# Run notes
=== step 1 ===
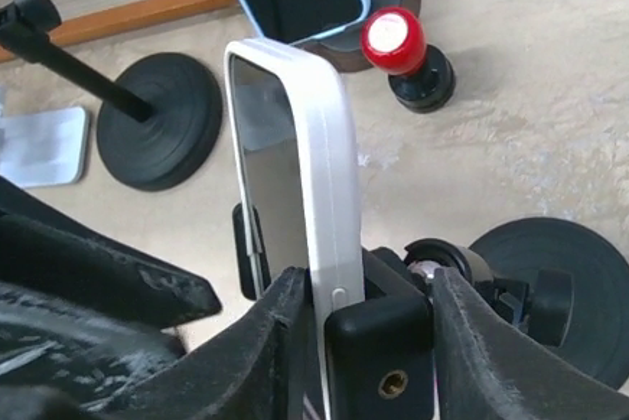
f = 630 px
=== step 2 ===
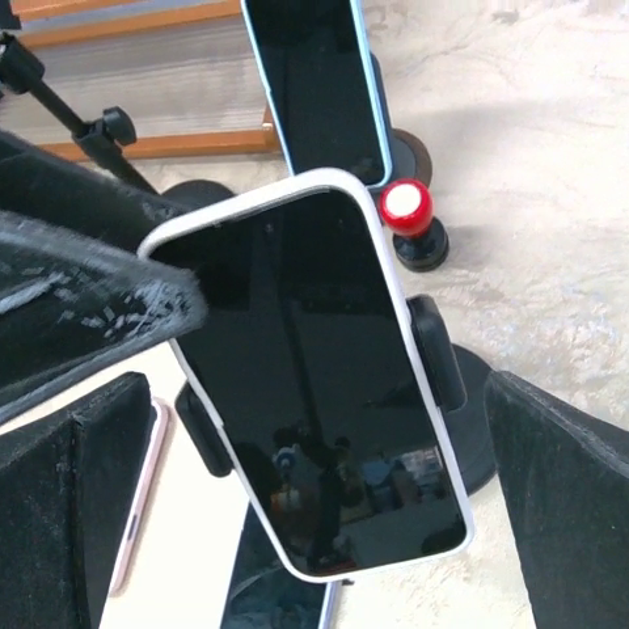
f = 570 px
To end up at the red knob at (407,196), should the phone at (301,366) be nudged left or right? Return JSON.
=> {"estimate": "right"}
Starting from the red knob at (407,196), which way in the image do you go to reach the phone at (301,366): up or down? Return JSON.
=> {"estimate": "down"}
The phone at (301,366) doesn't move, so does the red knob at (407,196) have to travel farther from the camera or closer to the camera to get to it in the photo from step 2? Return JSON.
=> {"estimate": "closer"}
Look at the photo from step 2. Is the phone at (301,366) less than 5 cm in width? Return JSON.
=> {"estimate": false}
